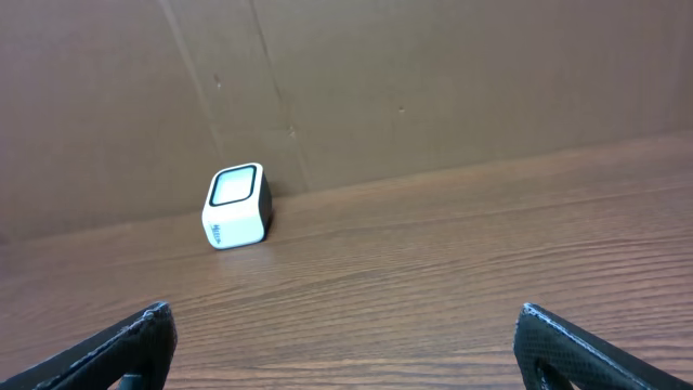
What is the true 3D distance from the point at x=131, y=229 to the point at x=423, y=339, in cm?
64.1 centimeters.
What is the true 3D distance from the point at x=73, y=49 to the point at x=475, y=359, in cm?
76.4 centimeters.
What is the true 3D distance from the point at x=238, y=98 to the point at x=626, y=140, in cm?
64.5 centimeters.
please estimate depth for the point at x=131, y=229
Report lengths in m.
0.707 meters.
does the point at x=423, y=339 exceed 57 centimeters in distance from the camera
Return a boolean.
False
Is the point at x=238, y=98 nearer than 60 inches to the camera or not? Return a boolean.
True
